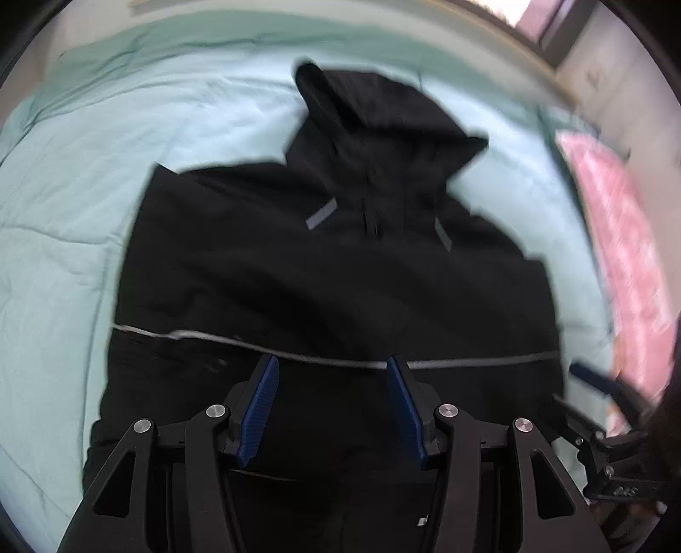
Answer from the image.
In terms of distance to the camera, which is greater: pixel <141, 311> or pixel <492, 326>? Answer: pixel <492, 326>
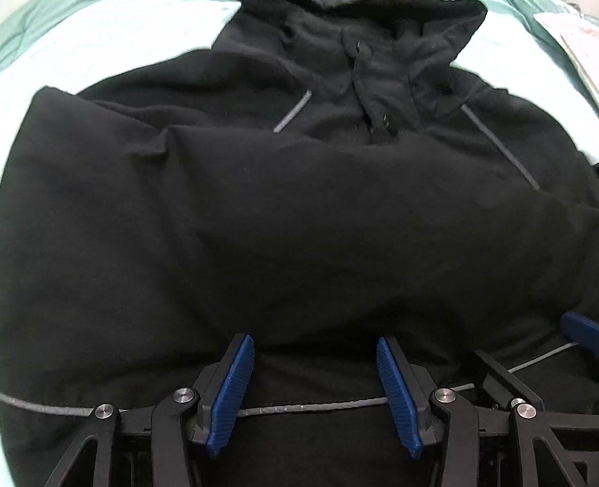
In terms of distance to the camera, which is greater: pixel <140, 292> or pixel <472, 144>? Answer: pixel <472, 144>
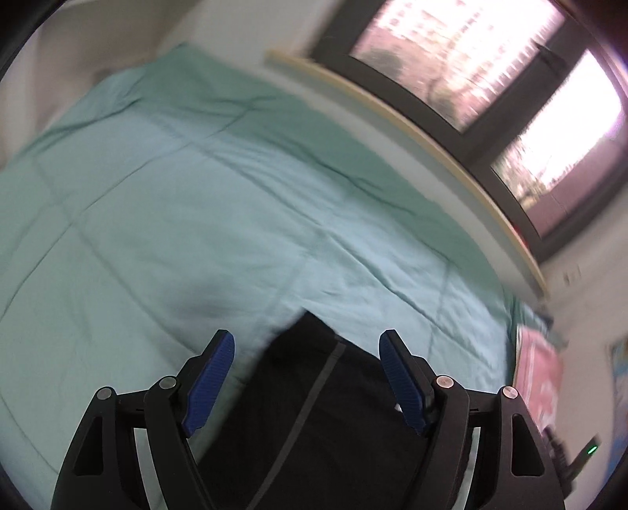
In terms of distance to the camera, which is greater: pixel <224, 250> or pixel <351, 251>? Answer: pixel <351, 251>
